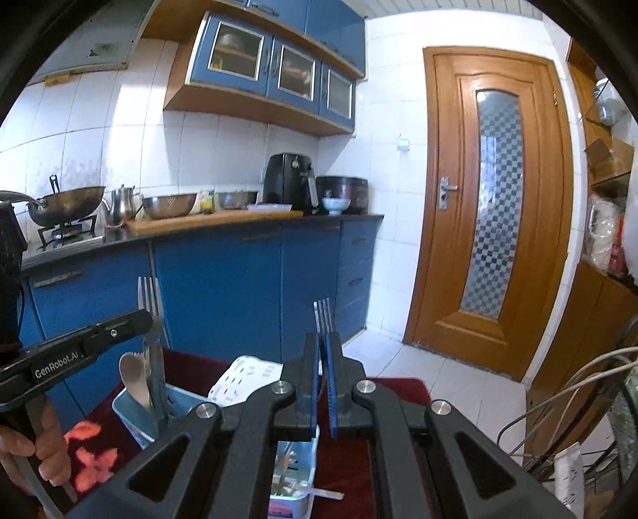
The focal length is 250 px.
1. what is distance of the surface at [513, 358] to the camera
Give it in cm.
104.6 cm.
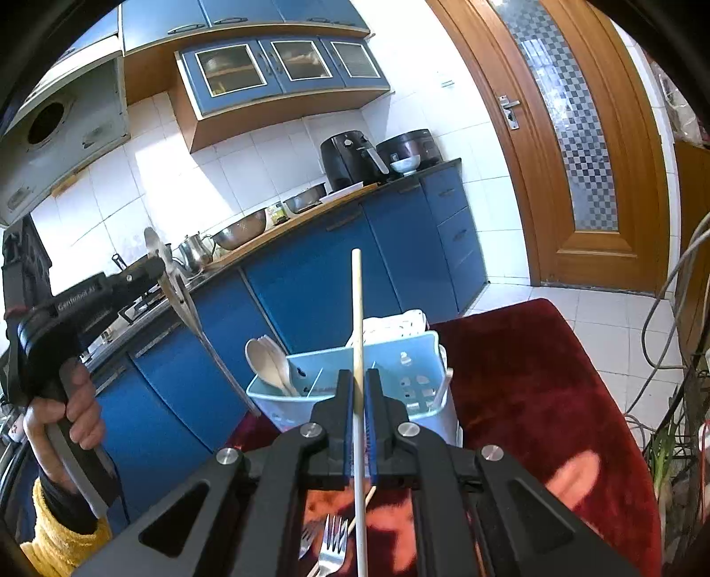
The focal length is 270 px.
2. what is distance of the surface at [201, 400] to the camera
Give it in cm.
62.3 cm.
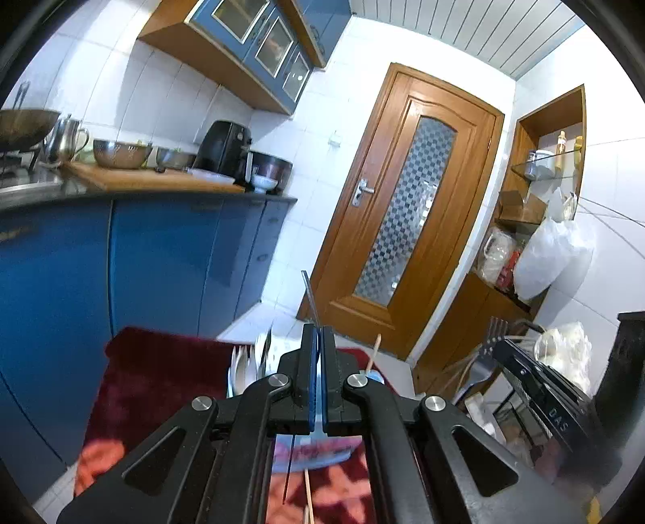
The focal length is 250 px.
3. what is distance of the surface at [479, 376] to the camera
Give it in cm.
17.1 cm.
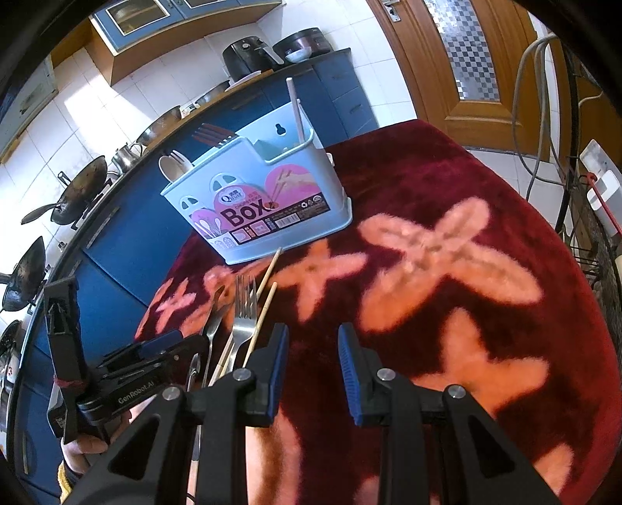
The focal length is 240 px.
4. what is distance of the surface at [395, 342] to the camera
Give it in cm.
14.7 cm.
